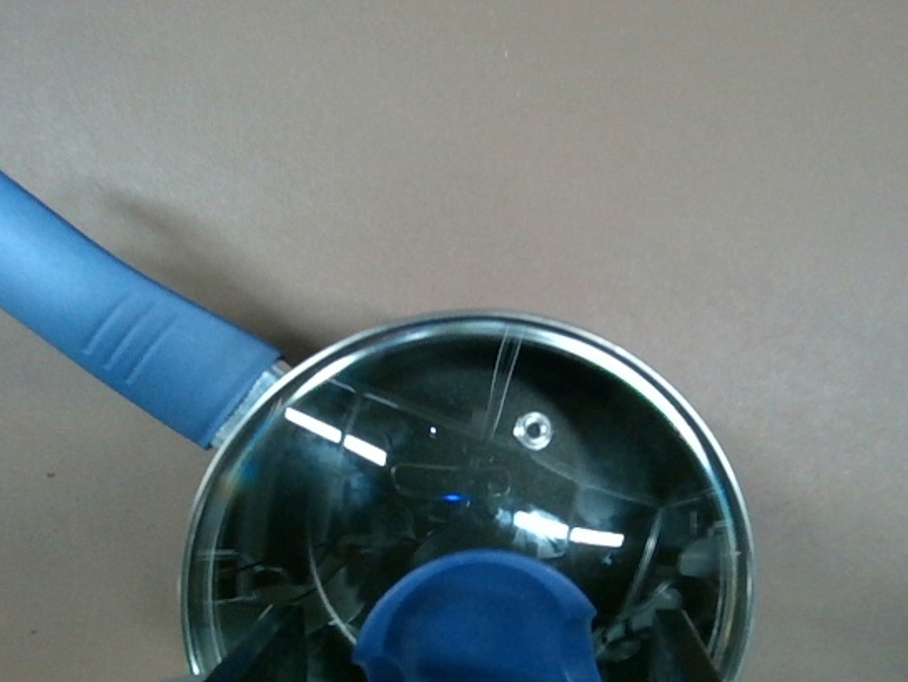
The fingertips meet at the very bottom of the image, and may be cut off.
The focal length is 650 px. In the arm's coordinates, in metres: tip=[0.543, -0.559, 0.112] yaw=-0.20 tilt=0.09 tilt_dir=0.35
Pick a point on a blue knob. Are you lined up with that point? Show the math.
Blue knob: at (479, 674)
Going straight down, the gripper lands at: (478, 650)
Error right in the image ≈ 0.000 m
Error up in the image ≈ -0.001 m
Image right, in the arm's axes = (cos(yaw), sin(yaw)) = (cos(-0.20), sin(-0.20)) = (0.980, -0.199)
Image up, in the arm's axes = (-sin(yaw), cos(yaw)) = (0.199, 0.980)
Move = error right * image right + error up * image up = 0.000 * (0.980, -0.199) + (-0.001) * (0.199, 0.980) = (0.000, -0.001) m
New position = tip + move = (0.543, -0.559) + (0.000, -0.001) = (0.543, -0.560) m
Length of the move = sqrt(0.000^2 + (-0.001)^2) = 0.001 m
Lined up (within 0.02 m)? 0.001 < 0.02, so yes
